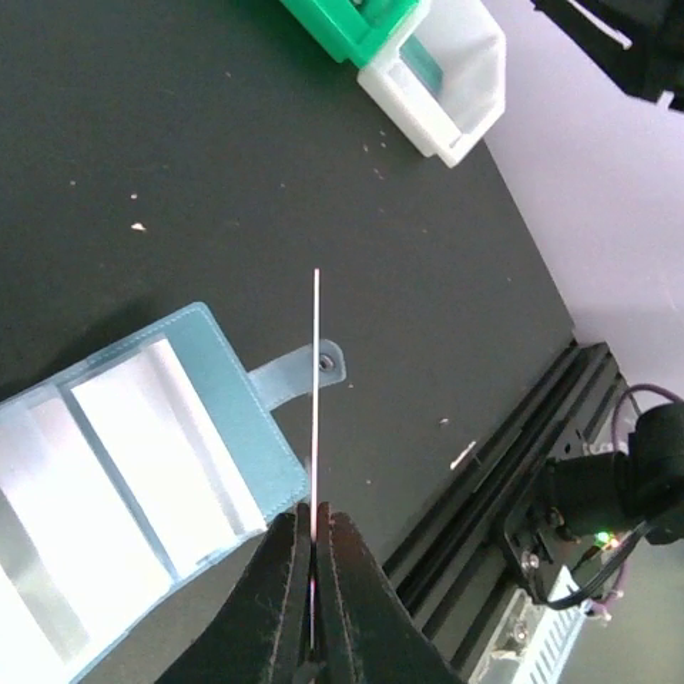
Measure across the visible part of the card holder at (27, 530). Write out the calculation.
Actual size ≈ 9.6 cm
Opposite edges: (34, 387), (146, 612)
Size in pixels = √((146 - 34)² + (612 - 387)²) = 251 px
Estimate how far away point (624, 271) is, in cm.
67.1
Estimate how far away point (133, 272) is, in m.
0.275
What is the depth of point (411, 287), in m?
0.440
